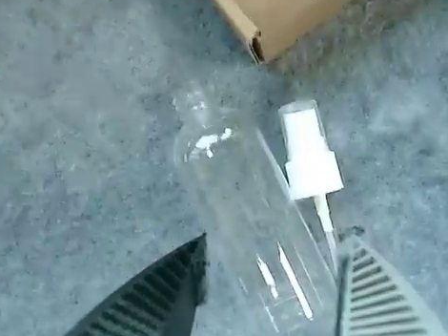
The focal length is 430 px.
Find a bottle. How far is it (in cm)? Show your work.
Location: (255, 228)
Endpoints: (187, 90), (303, 324)
Size in the image = sqrt((303 - 187)^2 + (324 - 90)^2) = 261 px
Actual size: about 12.6 cm
Depth = focal length * actual size / size in the image = 430 * 12.6 / 261 = 20.8 cm
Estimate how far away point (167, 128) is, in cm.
21.3
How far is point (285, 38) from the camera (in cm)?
18.4
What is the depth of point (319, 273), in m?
0.20
